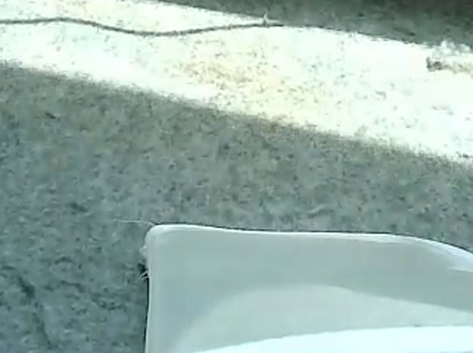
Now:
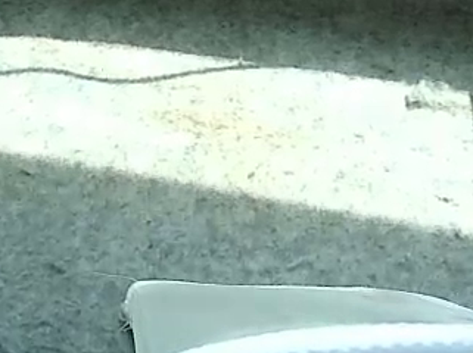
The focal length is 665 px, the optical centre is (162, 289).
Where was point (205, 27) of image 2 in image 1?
out of view
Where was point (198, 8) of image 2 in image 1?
out of view
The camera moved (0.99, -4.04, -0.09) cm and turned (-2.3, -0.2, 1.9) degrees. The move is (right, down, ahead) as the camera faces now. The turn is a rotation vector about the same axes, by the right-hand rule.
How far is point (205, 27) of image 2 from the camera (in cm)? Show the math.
Same point in image 1: out of view, so can't triangulate
Depth ≈ 35.8 cm
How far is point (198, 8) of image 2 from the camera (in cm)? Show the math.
Same point in image 1: out of view, so can't triangulate
Depth ≈ 36.1 cm
